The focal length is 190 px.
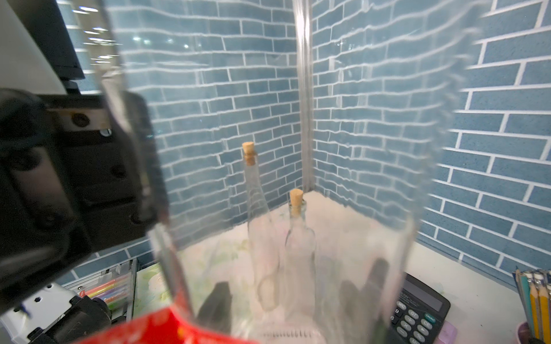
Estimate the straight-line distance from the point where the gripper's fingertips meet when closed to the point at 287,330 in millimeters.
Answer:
190

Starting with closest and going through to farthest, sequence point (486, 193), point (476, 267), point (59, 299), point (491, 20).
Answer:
point (59, 299), point (491, 20), point (486, 193), point (476, 267)

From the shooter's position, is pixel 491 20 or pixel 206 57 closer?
pixel 491 20

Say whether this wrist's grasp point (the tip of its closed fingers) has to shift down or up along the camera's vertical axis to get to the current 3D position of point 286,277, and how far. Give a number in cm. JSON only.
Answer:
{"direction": "down", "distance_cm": 4.9}

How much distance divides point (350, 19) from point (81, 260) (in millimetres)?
596

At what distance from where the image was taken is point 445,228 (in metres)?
0.525

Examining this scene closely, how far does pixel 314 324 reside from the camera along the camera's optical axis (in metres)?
0.258

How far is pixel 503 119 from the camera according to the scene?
1.265 ft

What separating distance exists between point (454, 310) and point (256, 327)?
17.79 inches

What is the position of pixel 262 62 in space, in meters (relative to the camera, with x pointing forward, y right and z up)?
(0.595, -0.049, 0.333)

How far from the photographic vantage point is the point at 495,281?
44.5cm

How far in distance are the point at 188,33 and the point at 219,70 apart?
154 millimetres

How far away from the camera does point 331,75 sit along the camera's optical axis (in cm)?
55.0

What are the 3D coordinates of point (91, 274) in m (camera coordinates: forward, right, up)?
(0.564, -0.548, -0.263)

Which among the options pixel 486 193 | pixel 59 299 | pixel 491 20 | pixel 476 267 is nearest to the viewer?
pixel 59 299

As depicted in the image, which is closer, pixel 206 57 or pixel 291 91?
pixel 206 57

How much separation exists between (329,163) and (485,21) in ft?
1.377

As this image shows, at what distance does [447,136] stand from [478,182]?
117 millimetres

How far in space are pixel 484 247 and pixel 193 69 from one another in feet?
2.857

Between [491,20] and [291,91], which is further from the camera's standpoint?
[291,91]

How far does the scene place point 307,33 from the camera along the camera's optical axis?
60.8 centimetres

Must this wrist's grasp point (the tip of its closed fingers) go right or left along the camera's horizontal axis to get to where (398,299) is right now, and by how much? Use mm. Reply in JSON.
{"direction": "right", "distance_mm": 247}

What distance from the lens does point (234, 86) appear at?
544 millimetres

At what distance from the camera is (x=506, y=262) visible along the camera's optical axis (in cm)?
43.7

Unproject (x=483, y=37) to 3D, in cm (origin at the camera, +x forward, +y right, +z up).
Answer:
(38.1, 40.6, 26.0)

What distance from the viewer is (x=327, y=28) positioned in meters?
0.548

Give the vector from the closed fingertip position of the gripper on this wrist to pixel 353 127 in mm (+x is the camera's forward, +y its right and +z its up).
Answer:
(428, 203, 178)
